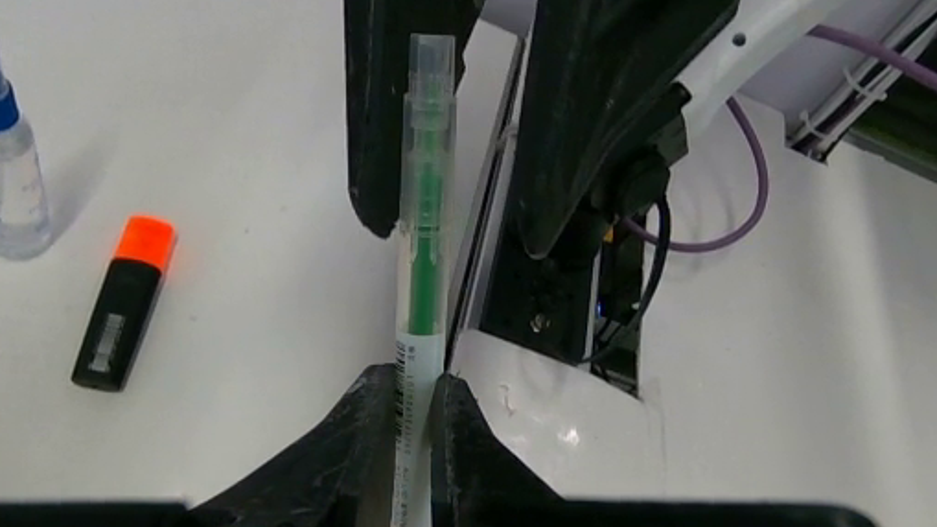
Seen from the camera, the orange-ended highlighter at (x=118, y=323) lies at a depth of 0.372 metres.
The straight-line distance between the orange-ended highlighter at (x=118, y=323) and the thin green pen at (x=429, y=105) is 0.298 metres.
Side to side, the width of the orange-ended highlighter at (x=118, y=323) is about 0.028 metres.
